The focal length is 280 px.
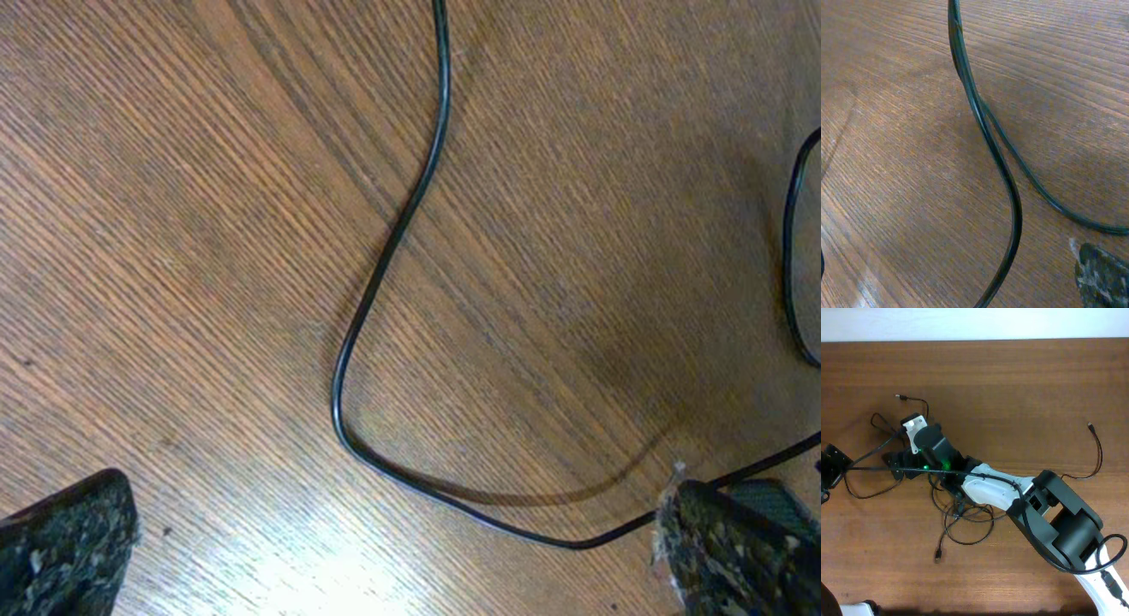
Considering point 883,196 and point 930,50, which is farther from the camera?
point 930,50

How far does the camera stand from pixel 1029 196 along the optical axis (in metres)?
0.149

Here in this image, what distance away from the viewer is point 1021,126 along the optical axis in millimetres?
174

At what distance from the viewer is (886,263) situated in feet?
0.504

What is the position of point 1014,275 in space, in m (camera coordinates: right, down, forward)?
(0.018, 0.057, 0.131)

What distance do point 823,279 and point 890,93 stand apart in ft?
0.487

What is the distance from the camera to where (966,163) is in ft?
0.564

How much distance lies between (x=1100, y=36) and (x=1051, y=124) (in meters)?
0.077

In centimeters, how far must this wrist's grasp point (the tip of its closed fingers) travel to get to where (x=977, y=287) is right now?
4.9

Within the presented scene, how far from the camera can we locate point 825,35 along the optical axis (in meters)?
0.343

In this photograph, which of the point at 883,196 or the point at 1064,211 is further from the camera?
the point at 883,196

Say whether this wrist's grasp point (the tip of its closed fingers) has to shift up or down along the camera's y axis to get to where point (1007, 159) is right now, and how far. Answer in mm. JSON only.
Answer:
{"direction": "up", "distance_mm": 31}

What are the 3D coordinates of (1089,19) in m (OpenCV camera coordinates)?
(0.081, -0.096, 0.204)

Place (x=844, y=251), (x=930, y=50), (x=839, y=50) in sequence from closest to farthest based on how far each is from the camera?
1. (x=844, y=251)
2. (x=930, y=50)
3. (x=839, y=50)

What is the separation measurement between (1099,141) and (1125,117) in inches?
0.79

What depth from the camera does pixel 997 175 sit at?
6.35 inches

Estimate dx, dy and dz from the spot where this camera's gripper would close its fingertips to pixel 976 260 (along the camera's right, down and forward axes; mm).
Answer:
(9, 19, 45)

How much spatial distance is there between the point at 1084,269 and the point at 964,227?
7.1 centimetres

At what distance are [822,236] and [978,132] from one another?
0.411ft

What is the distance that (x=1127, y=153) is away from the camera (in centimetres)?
14.6

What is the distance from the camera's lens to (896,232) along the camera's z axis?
0.531 feet

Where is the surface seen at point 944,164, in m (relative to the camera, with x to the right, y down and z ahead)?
(-0.020, 0.007, 0.177)

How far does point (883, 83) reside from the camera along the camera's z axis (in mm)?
244

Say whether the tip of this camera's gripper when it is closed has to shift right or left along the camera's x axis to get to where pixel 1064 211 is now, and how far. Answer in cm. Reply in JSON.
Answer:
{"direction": "right", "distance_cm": 5.1}

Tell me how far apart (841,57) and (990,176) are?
0.788 feet

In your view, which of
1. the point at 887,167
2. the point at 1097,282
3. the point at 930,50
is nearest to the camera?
the point at 1097,282

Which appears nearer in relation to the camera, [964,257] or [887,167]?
[964,257]
